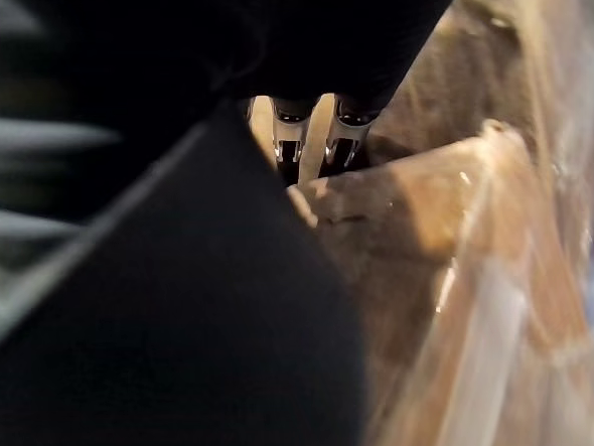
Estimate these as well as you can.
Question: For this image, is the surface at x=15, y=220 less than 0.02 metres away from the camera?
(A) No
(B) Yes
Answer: A

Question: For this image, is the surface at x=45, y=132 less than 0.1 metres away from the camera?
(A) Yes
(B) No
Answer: A

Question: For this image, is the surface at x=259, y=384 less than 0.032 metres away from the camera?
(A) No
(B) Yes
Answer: A

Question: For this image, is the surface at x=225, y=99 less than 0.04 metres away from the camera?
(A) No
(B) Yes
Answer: A

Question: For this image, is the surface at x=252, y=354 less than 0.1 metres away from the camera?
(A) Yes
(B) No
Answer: A

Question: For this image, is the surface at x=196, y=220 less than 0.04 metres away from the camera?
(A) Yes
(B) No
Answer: B

